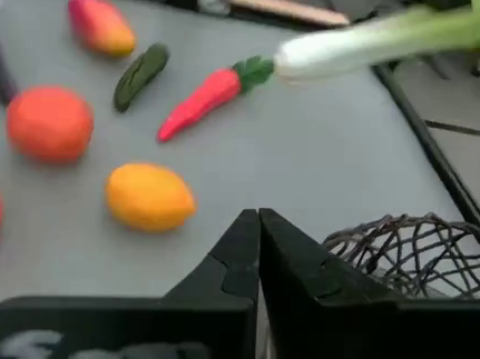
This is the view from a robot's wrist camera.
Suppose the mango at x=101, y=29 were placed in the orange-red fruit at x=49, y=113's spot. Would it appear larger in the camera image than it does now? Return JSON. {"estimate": "yes"}
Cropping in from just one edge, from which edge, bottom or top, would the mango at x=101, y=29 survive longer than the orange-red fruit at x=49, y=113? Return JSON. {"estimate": "bottom"}
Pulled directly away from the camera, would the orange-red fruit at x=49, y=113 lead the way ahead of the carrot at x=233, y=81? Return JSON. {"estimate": "no"}
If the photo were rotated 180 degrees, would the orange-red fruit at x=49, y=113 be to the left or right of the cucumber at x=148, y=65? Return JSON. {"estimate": "right"}
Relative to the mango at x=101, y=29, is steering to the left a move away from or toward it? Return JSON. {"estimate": "toward"}
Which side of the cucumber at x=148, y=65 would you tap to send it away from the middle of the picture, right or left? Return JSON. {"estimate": "right"}
